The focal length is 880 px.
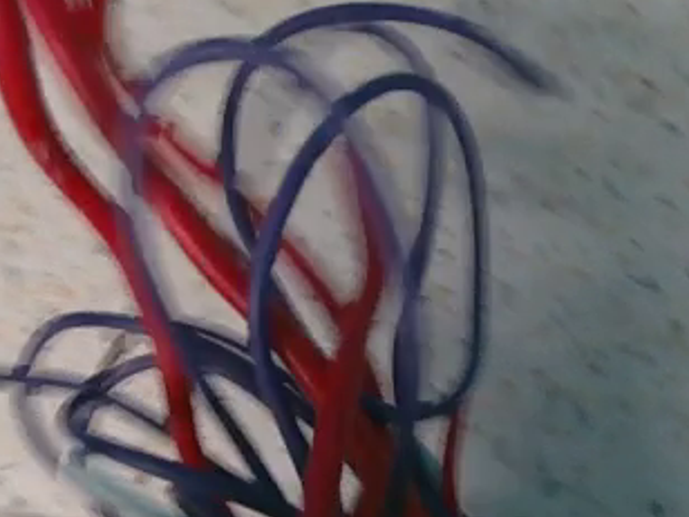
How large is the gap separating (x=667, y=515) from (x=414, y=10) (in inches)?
3.83

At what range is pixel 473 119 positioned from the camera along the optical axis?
0.153m

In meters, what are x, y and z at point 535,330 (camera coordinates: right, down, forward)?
(0.033, 0.012, 0.148)

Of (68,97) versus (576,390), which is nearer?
(576,390)

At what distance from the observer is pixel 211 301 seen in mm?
160

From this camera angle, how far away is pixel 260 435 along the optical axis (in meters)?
0.156

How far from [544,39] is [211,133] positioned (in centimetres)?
6.2

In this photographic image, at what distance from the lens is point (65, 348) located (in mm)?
166

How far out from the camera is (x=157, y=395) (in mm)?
161

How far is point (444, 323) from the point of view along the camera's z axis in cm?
15.2

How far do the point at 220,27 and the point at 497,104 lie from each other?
5.4 centimetres

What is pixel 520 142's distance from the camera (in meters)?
0.151

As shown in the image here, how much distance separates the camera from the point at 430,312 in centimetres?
15.2

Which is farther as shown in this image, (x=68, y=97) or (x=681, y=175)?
(x=68, y=97)

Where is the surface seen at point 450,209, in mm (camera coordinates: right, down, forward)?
(19, -9, 153)

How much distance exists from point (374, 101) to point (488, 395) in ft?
0.181

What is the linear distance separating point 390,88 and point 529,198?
0.031 m

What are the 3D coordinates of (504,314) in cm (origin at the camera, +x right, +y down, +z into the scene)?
(2.8, 1.0, 14.9)

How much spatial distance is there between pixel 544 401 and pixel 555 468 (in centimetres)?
1.1

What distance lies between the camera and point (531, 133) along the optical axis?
0.151m
